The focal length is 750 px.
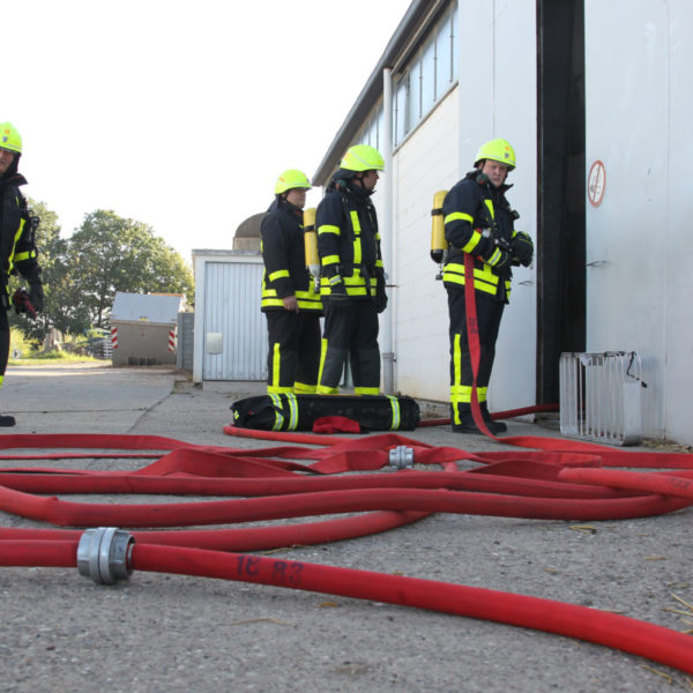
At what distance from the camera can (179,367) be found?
66.0ft

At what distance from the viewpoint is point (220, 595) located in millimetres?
1470

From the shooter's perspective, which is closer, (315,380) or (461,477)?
(461,477)

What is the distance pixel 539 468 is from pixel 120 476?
1411 mm

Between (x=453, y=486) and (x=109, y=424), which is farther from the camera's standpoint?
(x=109, y=424)

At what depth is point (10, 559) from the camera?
4.77 ft

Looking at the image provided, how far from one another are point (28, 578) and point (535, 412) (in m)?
4.46

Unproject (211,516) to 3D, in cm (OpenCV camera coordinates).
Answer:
(-34, 42, 186)

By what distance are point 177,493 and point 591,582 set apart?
4.30 feet

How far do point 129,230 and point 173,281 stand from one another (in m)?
5.41

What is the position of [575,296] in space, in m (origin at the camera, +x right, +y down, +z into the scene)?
(1.91, -0.42, 6.23)

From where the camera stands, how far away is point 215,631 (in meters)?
1.30

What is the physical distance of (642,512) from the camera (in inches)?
86.7

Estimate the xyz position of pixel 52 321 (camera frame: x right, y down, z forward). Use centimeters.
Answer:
(-2310, -195, 5866)

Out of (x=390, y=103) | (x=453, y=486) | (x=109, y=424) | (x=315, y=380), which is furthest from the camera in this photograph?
(x=390, y=103)

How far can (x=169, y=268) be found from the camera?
62188 mm

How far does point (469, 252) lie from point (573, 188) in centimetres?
197

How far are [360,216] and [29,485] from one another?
358cm

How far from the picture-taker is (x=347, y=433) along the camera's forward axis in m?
4.56

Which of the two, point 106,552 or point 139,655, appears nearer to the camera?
point 139,655

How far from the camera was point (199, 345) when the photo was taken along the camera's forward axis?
42.6ft

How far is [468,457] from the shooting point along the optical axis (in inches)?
116

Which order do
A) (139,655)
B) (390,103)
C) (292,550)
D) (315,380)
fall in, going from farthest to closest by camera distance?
(390,103), (315,380), (292,550), (139,655)
